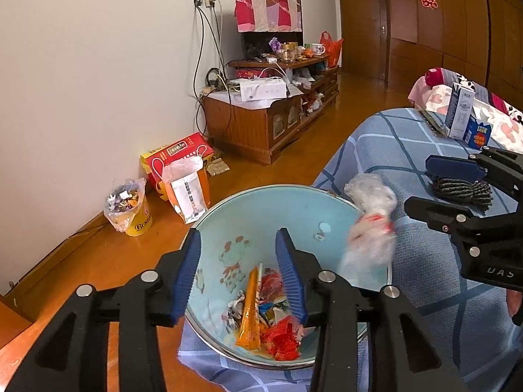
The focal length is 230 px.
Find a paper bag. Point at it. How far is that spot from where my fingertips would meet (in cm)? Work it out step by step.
Where the fingertips would meet: at (237, 238), depth ≈ 13.1 cm
Paper bag: at (185, 180), depth ≈ 93.4 cm
Forward = object depth - fingertip depth = 93.4 - 13.1 = 80.3 cm
Right of the fingertips ≈ -22.1 cm
Down from the fingertips ≈ -3.1 cm
Straight-line distance = sqrt(forward^2 + right^2 + down^2) = sqrt(80.3^2 + (-22.1)^2 + (-3.1)^2) = 83.3 cm
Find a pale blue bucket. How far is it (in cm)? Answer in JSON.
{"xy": [238, 229], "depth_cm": 30.8}
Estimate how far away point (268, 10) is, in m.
1.267
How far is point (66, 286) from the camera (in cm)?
75.1
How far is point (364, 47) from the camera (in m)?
2.922
